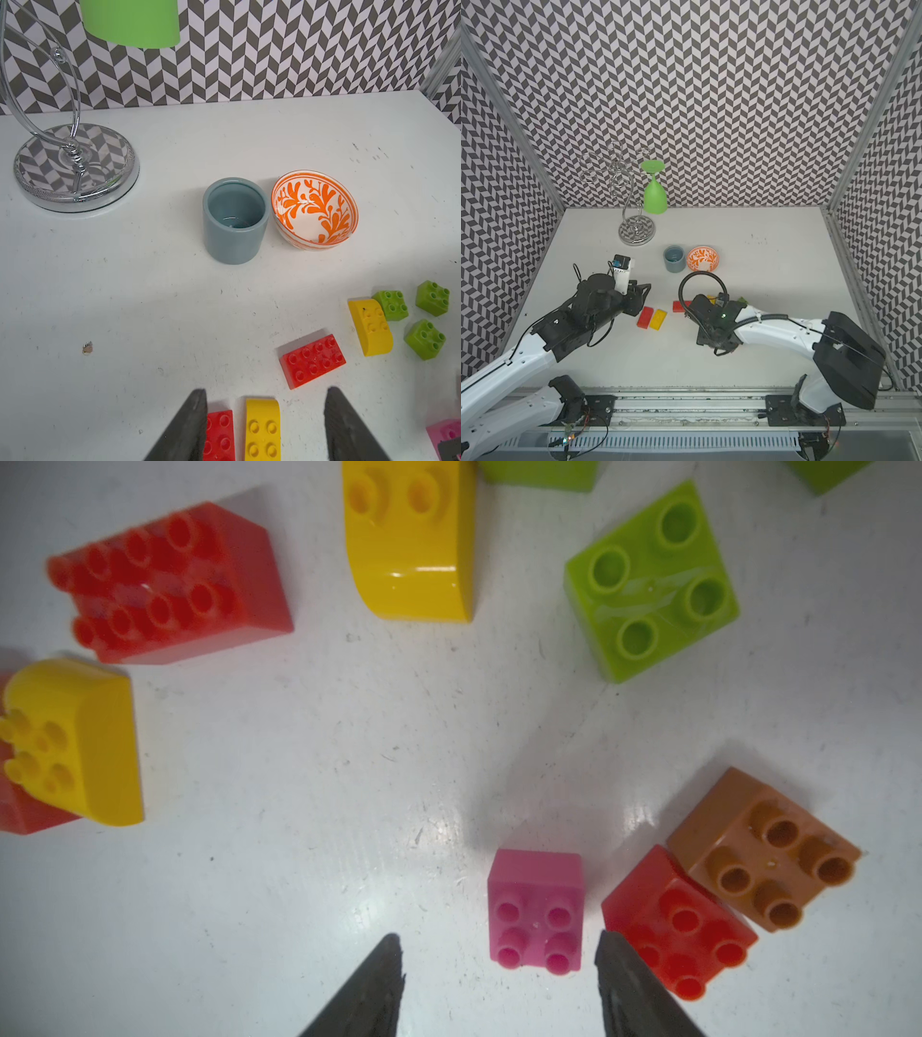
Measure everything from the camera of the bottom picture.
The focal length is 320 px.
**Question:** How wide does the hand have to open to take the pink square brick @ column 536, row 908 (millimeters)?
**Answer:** It measures about 30 mm.

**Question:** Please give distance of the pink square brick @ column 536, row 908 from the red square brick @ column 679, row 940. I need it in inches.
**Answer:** Straight line: 1.7 in.

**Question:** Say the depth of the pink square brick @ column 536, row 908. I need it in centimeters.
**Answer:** 10.4 cm, roughly.

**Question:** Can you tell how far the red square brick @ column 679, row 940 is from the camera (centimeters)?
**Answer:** Around 10.0 cm.

